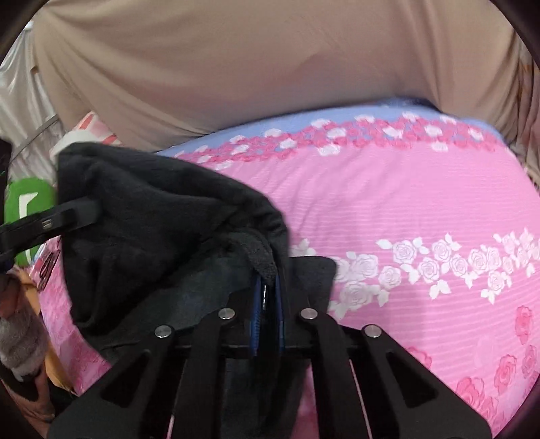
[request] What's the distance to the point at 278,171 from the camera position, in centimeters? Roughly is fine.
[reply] 30 centimeters, roughly.
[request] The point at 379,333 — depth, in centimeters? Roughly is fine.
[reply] Roughly 6 centimeters.
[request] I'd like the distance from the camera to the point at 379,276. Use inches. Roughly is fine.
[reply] 6 inches, roughly.
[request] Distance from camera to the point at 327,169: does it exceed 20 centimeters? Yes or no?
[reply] yes
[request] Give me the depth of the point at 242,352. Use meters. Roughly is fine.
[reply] Around 0.07 meters.
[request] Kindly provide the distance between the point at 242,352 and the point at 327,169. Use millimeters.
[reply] Looks like 254 millimeters.
